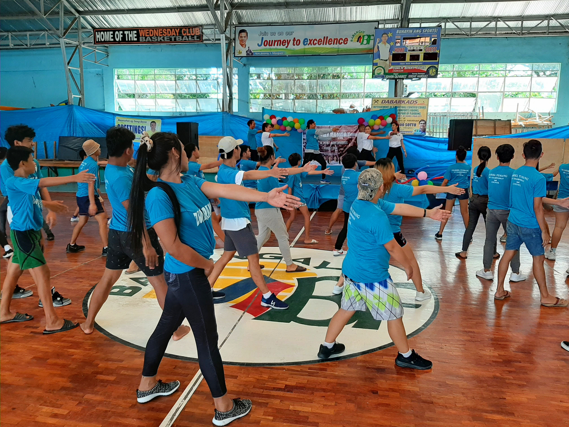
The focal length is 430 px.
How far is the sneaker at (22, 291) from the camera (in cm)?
416.3
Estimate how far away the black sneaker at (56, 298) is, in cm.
396.6
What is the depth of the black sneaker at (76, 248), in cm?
614.4
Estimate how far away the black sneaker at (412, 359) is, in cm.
294.9
